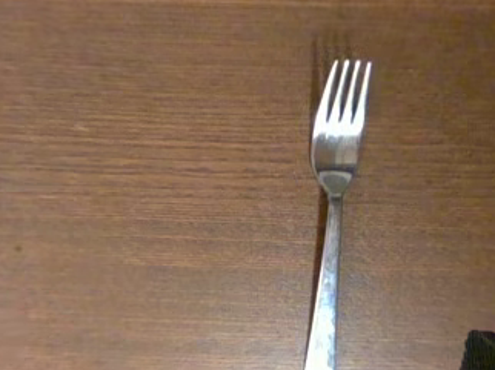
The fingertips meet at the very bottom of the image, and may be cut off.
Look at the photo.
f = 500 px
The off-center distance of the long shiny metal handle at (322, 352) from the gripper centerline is 56 millimetres to the right.
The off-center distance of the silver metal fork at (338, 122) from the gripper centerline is 62 millimetres to the right.
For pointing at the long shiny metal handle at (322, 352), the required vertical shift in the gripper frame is down.
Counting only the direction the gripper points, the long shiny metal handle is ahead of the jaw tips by 133 millimetres.
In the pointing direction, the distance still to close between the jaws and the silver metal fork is 176 millimetres.
